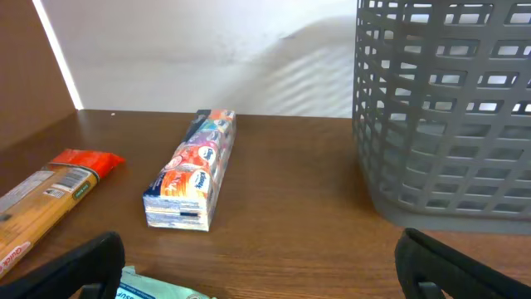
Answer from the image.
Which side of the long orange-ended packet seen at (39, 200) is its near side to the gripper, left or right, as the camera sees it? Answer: right
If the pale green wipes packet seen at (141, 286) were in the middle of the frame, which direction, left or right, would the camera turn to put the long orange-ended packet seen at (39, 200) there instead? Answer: left
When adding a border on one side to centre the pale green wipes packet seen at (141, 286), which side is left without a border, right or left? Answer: right
